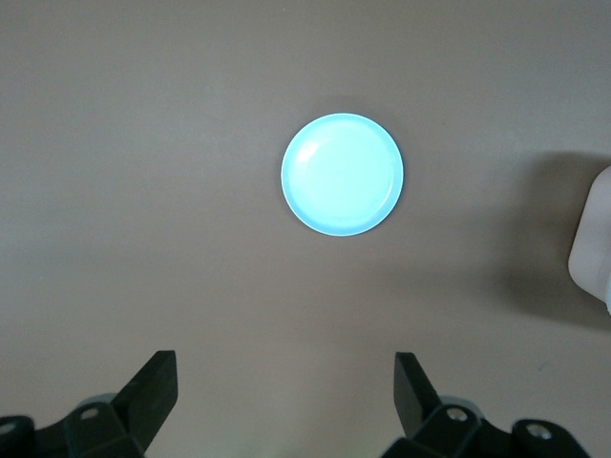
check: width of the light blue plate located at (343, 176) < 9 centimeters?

No.

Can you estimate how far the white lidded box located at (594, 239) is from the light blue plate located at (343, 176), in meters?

0.35

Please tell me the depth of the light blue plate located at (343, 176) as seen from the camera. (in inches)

23

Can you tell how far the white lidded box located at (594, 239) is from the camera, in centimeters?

49

